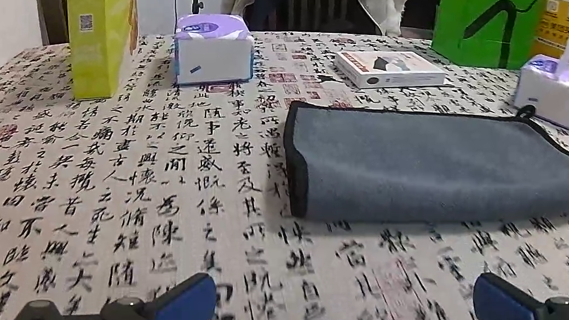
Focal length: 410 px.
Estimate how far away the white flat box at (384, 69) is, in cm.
58.1
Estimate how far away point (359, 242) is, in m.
0.277
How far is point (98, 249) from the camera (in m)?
0.236
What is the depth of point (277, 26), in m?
1.386
